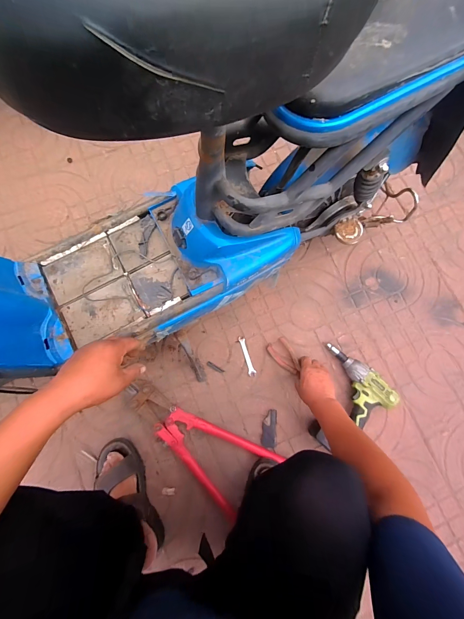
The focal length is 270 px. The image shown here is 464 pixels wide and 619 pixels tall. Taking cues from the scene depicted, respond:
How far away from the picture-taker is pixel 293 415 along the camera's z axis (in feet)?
2.466

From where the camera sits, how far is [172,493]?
0.708m

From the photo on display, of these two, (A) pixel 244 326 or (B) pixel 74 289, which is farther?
(A) pixel 244 326

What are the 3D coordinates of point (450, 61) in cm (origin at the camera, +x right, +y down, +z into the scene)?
(26.2, -29.7, 32.1)

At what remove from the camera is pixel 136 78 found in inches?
6.28

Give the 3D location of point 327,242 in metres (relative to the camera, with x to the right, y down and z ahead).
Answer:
(0.301, -0.212, 0.846)

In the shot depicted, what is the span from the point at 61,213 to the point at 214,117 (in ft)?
2.833

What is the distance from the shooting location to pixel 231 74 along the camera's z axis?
0.559 ft

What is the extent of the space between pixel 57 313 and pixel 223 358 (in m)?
0.424

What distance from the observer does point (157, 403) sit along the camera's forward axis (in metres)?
0.740

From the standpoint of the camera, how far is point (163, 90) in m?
0.168

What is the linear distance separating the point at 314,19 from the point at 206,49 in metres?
0.068

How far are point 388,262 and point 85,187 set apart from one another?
0.995 m

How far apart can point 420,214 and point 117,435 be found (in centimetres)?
113.3

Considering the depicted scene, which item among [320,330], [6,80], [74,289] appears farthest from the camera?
[320,330]

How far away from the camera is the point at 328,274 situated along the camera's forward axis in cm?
83.4

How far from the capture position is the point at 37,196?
0.849m

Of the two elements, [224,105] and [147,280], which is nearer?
[224,105]

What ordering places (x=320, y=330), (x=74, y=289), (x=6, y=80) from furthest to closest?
(x=320, y=330) > (x=74, y=289) > (x=6, y=80)

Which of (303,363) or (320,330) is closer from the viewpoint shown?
(303,363)

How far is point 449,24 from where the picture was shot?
312 mm

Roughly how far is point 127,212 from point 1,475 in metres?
0.488

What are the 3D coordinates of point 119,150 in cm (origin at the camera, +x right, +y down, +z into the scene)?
(-37.4, -52.9, 89.3)
